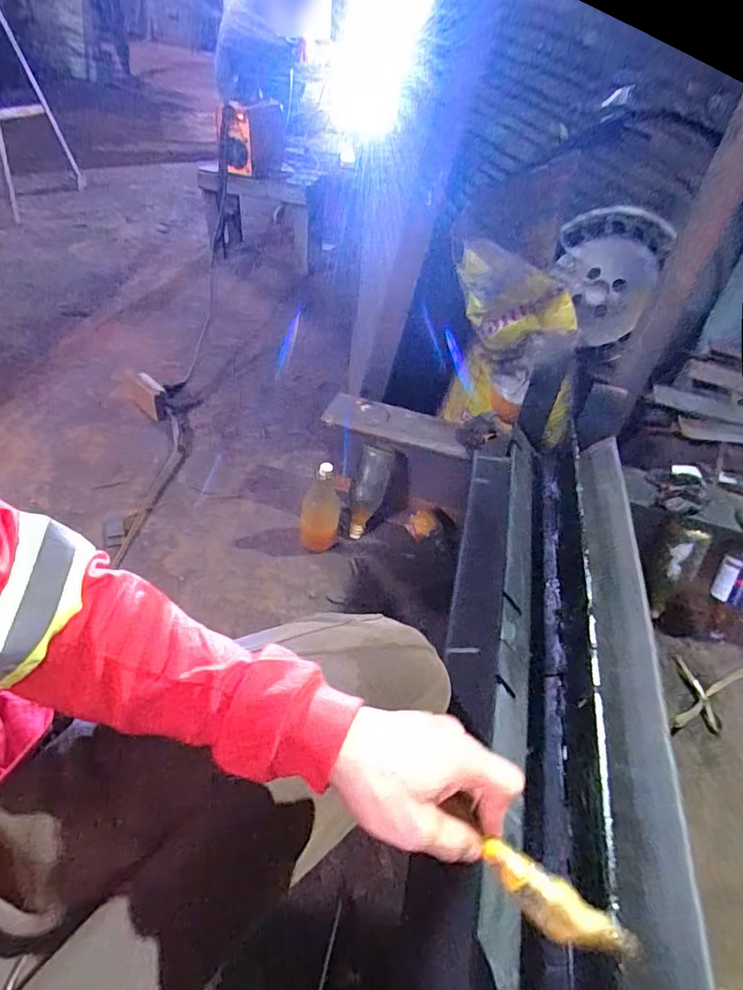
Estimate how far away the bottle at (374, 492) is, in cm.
95.2
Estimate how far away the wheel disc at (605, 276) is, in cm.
122.8
